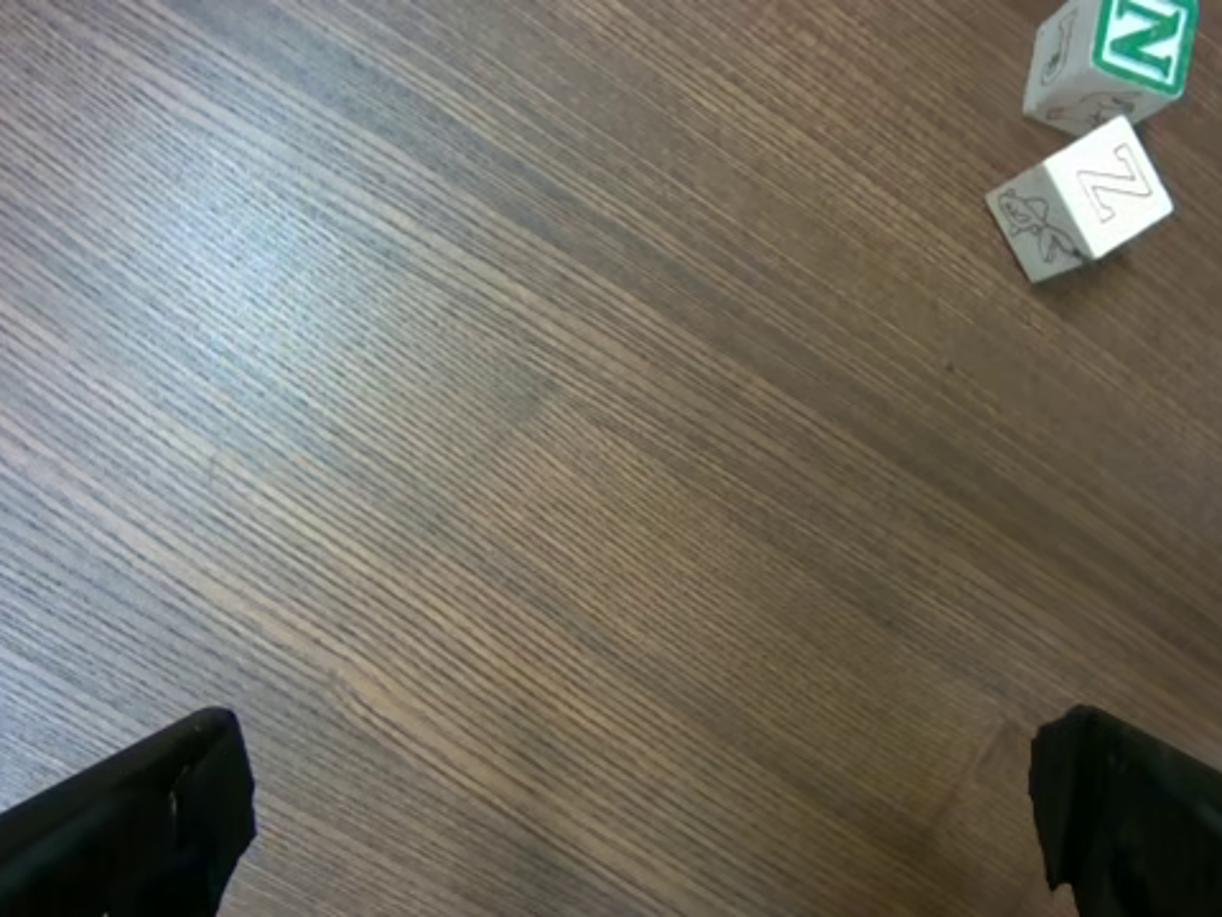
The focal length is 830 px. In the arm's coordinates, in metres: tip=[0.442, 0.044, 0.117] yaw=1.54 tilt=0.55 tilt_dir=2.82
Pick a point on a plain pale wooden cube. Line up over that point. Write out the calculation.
Plain pale wooden cube: at (1088, 199)
Where the gripper would land: (569, 615)
Error right in the picture ~ 0.138 m
Error up in the picture ~ 0.114 m
Picture right, in the arm's axes = (cos(yaw), sin(yaw)) = (cos(1.54), sin(1.54)) = (0.031, 1.000)
Picture up, in the arm's axes = (-sin(yaw), cos(yaw)) = (-1.000, 0.031)
Move = error right * picture right + error up * picture up = 0.138 * (0.031, 1.000) + 0.114 * (-1.000, 0.031) = (-0.110, 0.142) m
Target = tip + move = (0.442, 0.044) + (-0.110, 0.142) = (0.332, 0.186) m
Distance to move = sqrt((-0.110)**2 + 0.142**2) = 0.180 m
Already lined up (within 0.02 m)? 0.180 >= 0.02, so no
